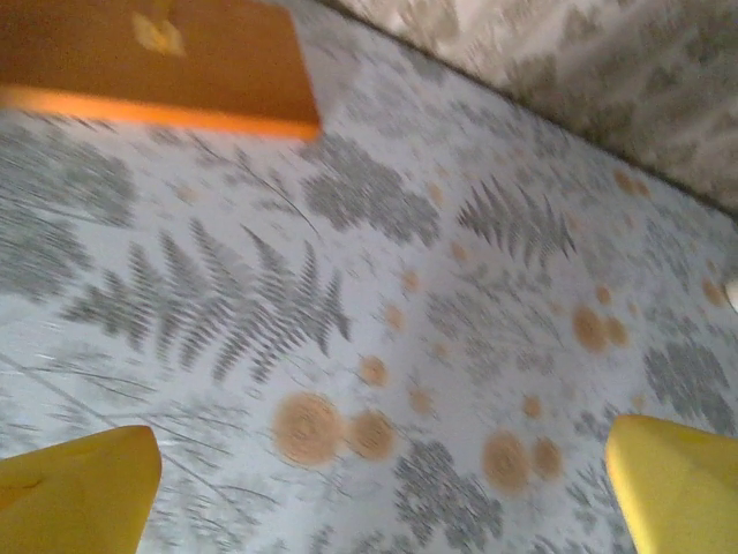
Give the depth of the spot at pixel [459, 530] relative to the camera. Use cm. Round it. 27 centimeters
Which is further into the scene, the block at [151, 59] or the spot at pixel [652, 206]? the spot at pixel [652, 206]
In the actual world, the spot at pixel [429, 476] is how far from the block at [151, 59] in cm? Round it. 32 centimeters
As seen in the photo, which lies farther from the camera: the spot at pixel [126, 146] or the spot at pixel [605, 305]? the spot at pixel [605, 305]
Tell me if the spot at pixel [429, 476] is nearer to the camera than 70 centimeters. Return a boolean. true
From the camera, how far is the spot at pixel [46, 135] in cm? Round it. 25 centimeters
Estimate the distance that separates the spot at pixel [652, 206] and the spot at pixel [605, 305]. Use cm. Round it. 24 centimeters
